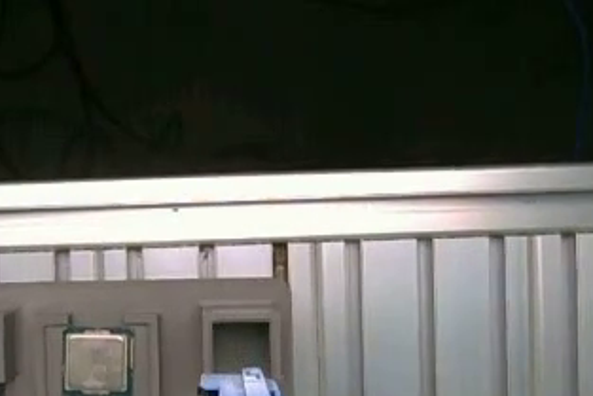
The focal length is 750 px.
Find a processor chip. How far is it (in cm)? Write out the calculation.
Position in the image: (95, 353)
Edge pixels: (65, 363), (131, 363)
Span in pixels = 131 - 65 = 66 px
Physical span ~ 3.5 cm
Depth = focal length * physical span / span in pixels = 750 * 3.5 / 66 = 39.8 cm
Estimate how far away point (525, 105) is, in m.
1.252
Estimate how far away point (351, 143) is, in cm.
124.9
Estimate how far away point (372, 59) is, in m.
1.247
